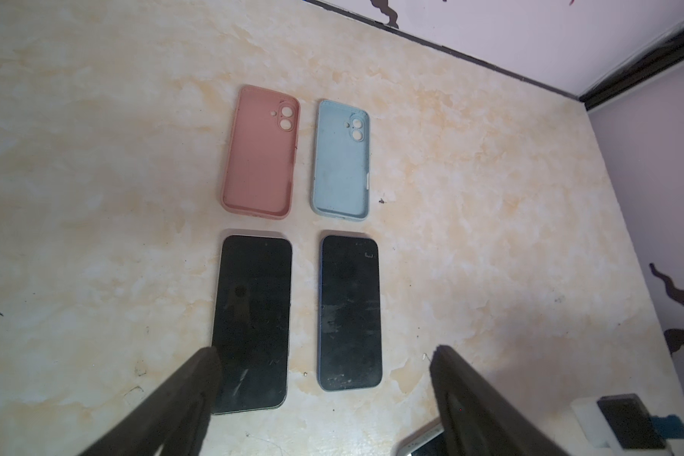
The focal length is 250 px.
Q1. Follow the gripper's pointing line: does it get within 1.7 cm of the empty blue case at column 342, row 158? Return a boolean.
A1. False

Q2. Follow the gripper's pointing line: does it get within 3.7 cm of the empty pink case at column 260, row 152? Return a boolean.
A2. False

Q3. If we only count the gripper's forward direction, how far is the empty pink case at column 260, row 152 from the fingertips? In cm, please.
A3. I'd say 23.5 cm.

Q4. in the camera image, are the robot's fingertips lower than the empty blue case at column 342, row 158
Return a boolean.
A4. True.

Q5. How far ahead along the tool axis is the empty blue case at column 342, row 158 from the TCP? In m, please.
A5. About 0.268 m, forward only.

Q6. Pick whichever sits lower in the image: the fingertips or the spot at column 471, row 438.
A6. In the image, the spot at column 471, row 438 appears lower than the fingertips.

